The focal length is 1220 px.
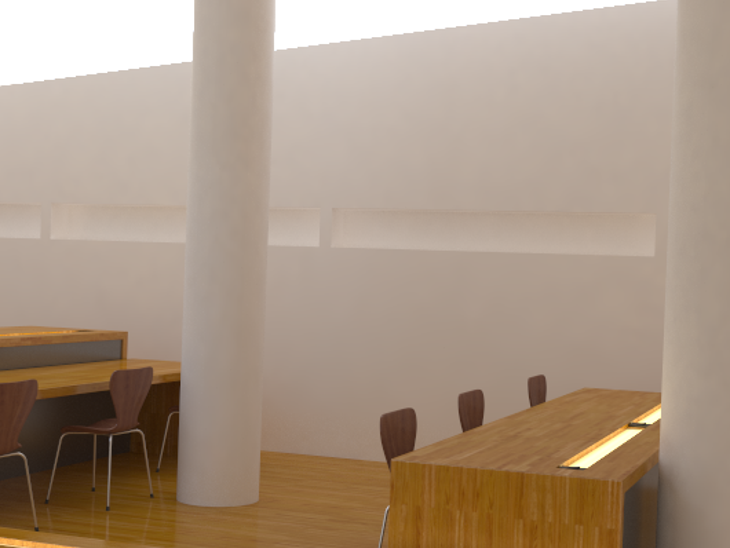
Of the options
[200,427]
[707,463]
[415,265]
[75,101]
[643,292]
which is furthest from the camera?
[75,101]

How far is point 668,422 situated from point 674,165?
885mm

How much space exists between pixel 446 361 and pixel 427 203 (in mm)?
1020

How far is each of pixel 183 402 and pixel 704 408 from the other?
3090 millimetres

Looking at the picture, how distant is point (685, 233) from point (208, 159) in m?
2.88

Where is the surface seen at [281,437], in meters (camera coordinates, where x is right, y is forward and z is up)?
(-0.56, 8.18, -1.09)

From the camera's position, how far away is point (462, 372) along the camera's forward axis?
7.72 metres

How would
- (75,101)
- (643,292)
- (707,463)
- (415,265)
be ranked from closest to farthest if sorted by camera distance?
(707,463)
(643,292)
(415,265)
(75,101)

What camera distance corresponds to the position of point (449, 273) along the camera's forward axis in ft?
25.5

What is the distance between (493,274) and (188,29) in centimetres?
284

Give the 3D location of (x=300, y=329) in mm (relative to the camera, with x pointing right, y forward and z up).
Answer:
(-424, 8136, -371)

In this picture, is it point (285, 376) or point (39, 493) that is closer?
point (39, 493)

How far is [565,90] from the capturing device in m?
7.50

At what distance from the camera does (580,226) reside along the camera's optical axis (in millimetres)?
7675

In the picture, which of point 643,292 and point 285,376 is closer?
point 643,292

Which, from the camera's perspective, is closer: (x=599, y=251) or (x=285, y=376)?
(x=599, y=251)

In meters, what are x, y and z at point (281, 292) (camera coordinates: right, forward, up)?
(-0.56, 8.19, -0.12)

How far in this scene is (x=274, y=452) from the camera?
26.8 feet

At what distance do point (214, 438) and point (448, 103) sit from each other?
110 inches

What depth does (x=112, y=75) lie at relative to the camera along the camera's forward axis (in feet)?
28.5

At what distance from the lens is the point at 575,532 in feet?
12.4

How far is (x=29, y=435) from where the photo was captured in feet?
23.0

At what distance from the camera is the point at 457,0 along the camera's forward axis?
789cm
